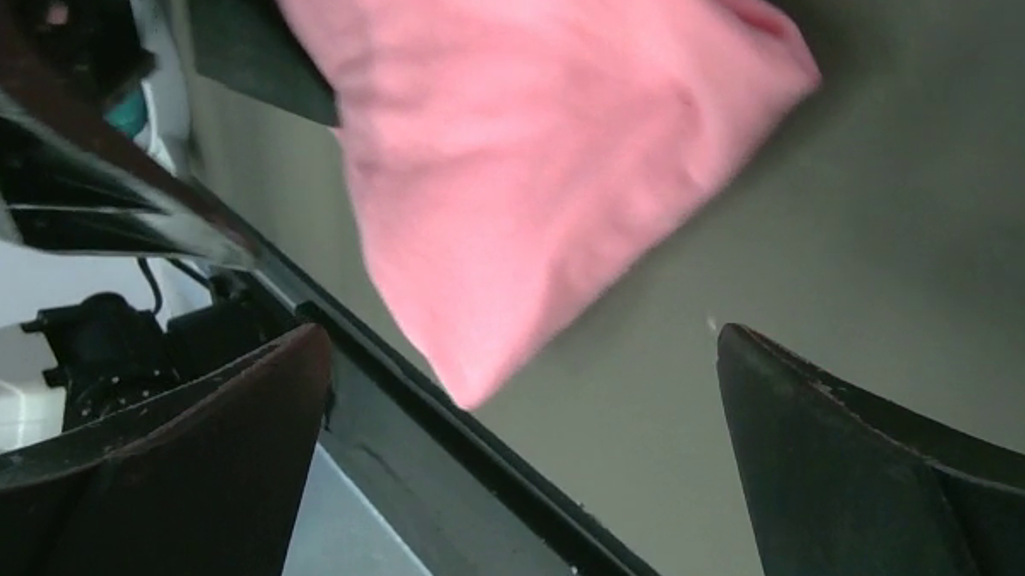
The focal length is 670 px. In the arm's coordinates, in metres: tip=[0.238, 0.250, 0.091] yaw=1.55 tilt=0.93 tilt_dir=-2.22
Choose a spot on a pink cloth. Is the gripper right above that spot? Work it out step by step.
Pink cloth: pixel (542, 52)
Going straight down, the gripper lands at: (715, 250)
Error right in the image: about -0.052 m
Error up in the image: about 0.053 m
Image right, in the arm's axes = (cos(yaw), sin(yaw)) = (cos(1.55), sin(1.55)) = (0.021, 1.000)
Image up, in the arm's axes = (-sin(yaw), cos(yaw)) = (-1.000, 0.021)
Move = error right * image right + error up * image up = -0.052 * (0.021, 1.000) + 0.053 * (-1.000, 0.021) = (-0.054, -0.051) m
Target = tip + move = (0.238, 0.250) + (-0.054, -0.051) = (0.184, 0.199) m
Length of the move = sqrt((-0.054)^2 + (-0.051)^2) = 0.074 m
Lined up (within 0.02 m)? 0.074 >= 0.02, so no
